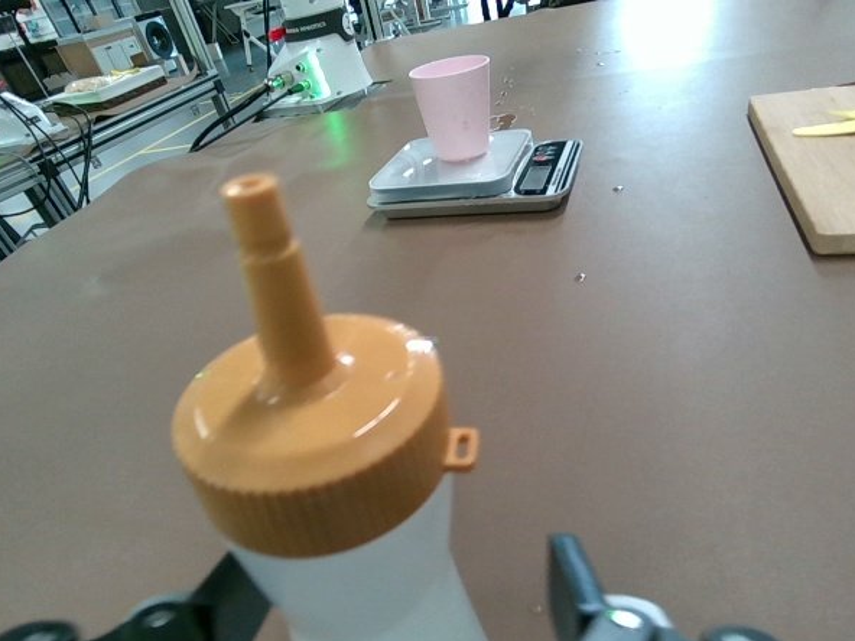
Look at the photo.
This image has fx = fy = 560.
- the scale at (520,176) offset from the fingertips along pointing direction (cm): 40
- the bottle at (318,446) in-plane TCP correction (cm): 1 left / 5 up
- the scale at (520,176) lateral displacement from the fingertips (cm): 8 right
- fingers-to-scale at (520,176) vertical offset, tool frame (cm): 18 up
- the bottle at (318,446) distance to camera (cm): 9
